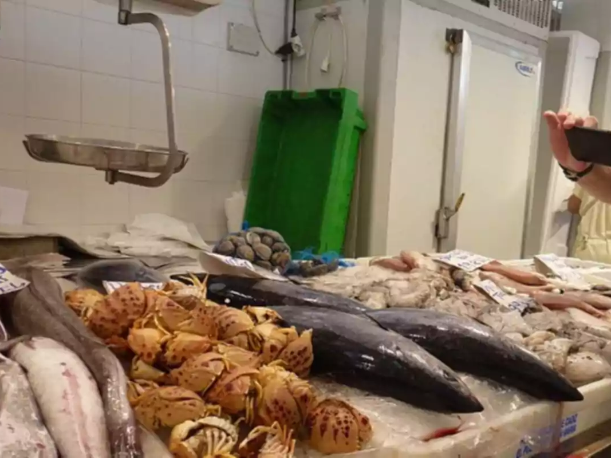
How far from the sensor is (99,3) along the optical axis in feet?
7.40

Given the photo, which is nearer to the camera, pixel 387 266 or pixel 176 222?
pixel 387 266

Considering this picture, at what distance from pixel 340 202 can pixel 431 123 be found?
58cm

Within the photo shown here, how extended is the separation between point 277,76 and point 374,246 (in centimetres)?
93

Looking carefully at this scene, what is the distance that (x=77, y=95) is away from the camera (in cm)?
227

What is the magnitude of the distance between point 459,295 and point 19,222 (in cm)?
153

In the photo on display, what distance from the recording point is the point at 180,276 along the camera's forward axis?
114 cm

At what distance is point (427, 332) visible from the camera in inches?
36.7

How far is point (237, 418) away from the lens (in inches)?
27.4

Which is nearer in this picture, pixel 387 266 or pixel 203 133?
pixel 387 266

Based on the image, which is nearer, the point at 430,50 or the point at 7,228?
the point at 7,228

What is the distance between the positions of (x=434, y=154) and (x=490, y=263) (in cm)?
114

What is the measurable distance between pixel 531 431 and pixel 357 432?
32 centimetres

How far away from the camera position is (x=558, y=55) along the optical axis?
366cm

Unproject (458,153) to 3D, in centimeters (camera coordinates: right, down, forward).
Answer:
(69, -34, 286)

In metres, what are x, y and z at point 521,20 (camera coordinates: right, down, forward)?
(1.09, -1.05, 3.19)

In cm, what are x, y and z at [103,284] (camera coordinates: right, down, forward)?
(-33, 9, 104)

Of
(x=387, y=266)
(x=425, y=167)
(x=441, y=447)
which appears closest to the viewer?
(x=441, y=447)

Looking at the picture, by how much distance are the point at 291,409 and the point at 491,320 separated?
600mm

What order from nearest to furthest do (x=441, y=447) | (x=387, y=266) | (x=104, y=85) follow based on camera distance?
(x=441, y=447) → (x=387, y=266) → (x=104, y=85)

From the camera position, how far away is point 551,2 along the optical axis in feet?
11.6

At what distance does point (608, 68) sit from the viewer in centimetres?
390

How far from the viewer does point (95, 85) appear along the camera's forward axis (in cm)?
231
